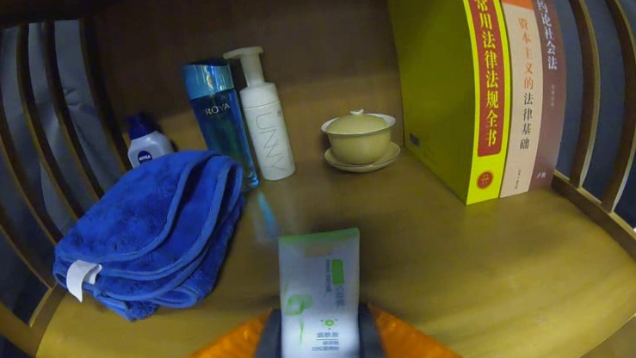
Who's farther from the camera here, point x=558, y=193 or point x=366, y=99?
Point x=366, y=99.

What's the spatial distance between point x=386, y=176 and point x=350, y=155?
5.4 centimetres.

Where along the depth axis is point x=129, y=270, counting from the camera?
17.0 centimetres.

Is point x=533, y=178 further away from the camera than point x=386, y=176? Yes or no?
No.

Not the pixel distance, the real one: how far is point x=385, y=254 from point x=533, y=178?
19.7 centimetres.

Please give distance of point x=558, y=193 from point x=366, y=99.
29.1 centimetres.

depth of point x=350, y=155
33.3 centimetres.

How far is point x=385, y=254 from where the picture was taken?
21.6 centimetres.

